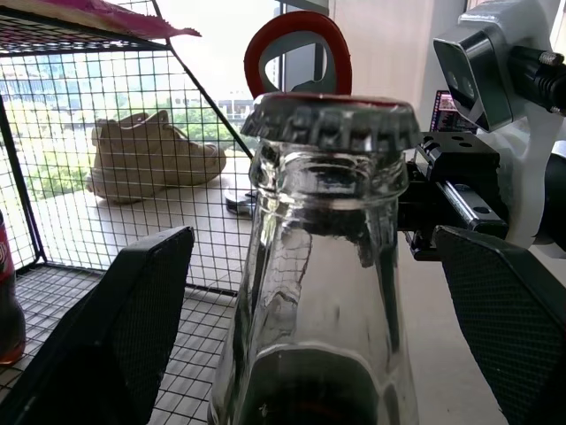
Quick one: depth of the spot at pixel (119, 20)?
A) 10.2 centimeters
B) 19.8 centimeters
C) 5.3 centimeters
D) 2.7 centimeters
B

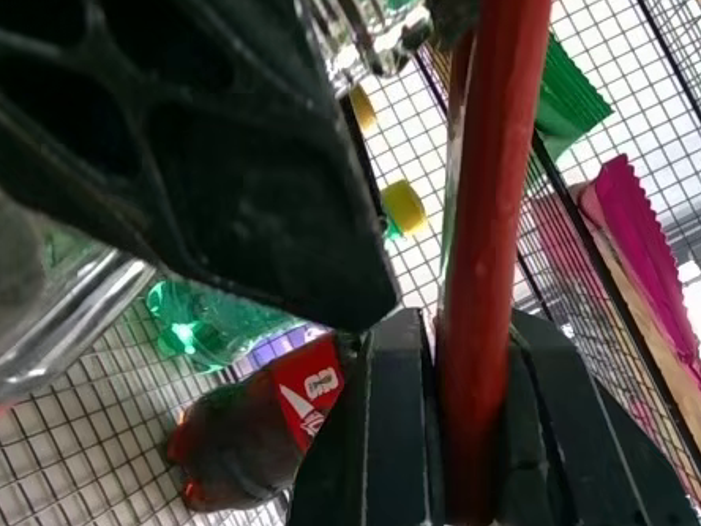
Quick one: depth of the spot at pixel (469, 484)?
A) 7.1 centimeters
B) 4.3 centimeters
A

